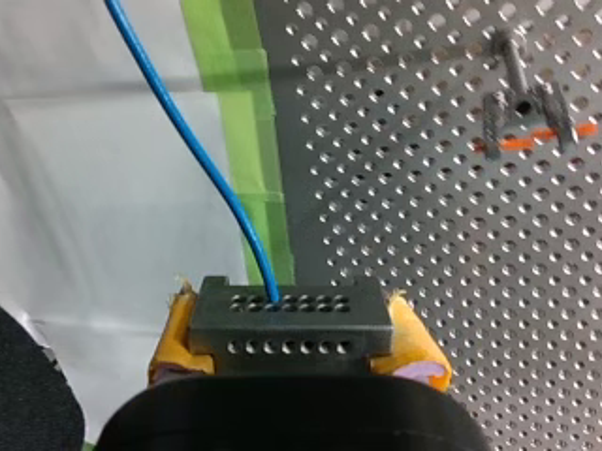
Which of the clip @ (x=527, y=106) or the connector @ (x=290, y=320) is the shorter distance from the camera? Reply in plain English. Answer: Closer: the connector
I'm trying to tell which is farther from the camera, pixel (x=285, y=359) or pixel (x=64, y=128). Reply in plain English. Answer: The farther one is pixel (x=64, y=128).
For pixel (x=557, y=271) and pixel (x=407, y=350), whose distance to the camera is larger? Reply in plain English. Answer: It would be pixel (x=557, y=271).
Which of pixel (x=503, y=34) and pixel (x=155, y=322) is the camera farther from? Reply in plain English. Answer: That's pixel (x=155, y=322).
From the camera, how far is pixel (x=100, y=51), in millimeters? Reply in plain English. Answer: It's about 416 mm away.
